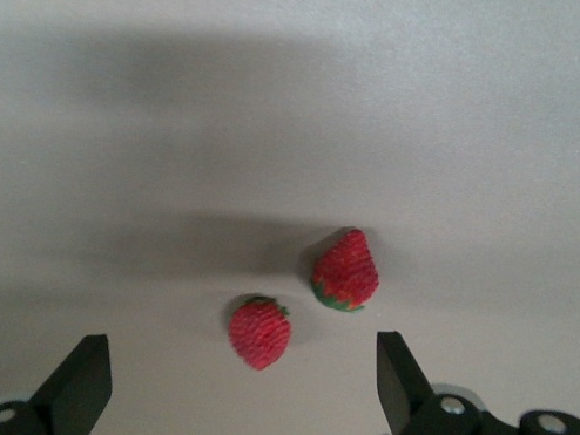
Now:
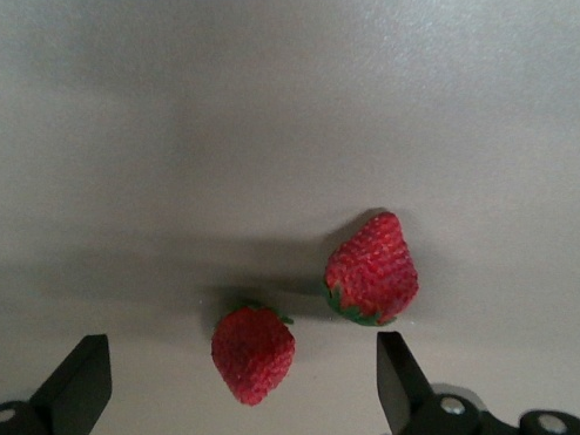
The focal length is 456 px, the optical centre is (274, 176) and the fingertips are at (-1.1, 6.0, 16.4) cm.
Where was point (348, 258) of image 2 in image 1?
[328, 261]
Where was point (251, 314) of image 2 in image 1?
[258, 305]
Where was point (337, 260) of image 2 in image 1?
[320, 263]
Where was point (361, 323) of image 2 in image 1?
[337, 307]
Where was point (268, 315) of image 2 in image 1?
[271, 306]
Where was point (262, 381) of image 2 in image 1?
[267, 352]
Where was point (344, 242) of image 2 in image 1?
[325, 250]
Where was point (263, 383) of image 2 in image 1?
[268, 354]
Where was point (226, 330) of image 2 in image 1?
[239, 317]
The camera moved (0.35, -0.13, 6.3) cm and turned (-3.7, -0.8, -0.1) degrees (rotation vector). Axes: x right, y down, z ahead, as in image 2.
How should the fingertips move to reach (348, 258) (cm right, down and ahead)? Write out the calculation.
Match in image 1: (328, 261)
Lens distortion: small
With the camera's turn undone = (328, 261) rotated by (3.7, 0.8, 0.1) degrees = (334, 231)
Disparity in y = 231 - 258 = -27 px
Pixels from centre = 231 - 176 = 55 px
Depth = (focal length * move down - pixels from centre * move ahead) / disparity = (456 * (-0.13) - 55 * 6.3) / (-27) = (-59.28 - 346.5) / (-27) = -405.78 / (-27) = 15.0 cm
Right of the camera = (x - centre x) * depth / focal length = (348 - 274) * 15.0 / 456 = 2.4 cm
Down from the camera = (y - centre y) * depth / focal length = (258 - 176) * 15.0 / 456 = 2.7 cm
From the fingertips = (right, down, depth) - fingertips = (2.4, 2.7, 15.0) - (-1.1, 6.0, 16.4) = (3.5, -3.3, -1.4) cm
Would closing now pinch that exact spot? no
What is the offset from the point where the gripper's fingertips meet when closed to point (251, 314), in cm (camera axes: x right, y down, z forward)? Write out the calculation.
Match in image 1: (258, 305)
Lens distortion: small
With the camera's turn undone = (258, 305) rotated by (3.7, 0.8, 0.1) degrees = (264, 274)
Disparity in y = 274 - 314 = -40 px
Pixels from centre = 274 - 176 = 98 px
Depth = (focal length * move down - pixels from centre * move ahead) / disparity = (456 * (-0.13) - 98 * 6.3) / (-40) = (-59.28 - 617.4) / (-40) = -676.68 / (-40) = 16.9 cm
Right of the camera = (x - centre x) * depth / focal length = (251 - 274) * 16.9 / 456 = -0.9 cm
Down from the camera = (y - centre y) * depth / focal length = (314 - 176) * 16.9 / 456 = 5.1 cm
From the fingertips = (right, down, depth) - fingertips = (-0.9, 5.1, 16.9) - (-1.1, 6.0, 16.4) = (0.2, -0.9, 0.5) cm
Would closing now pinch that exact spot? maybe
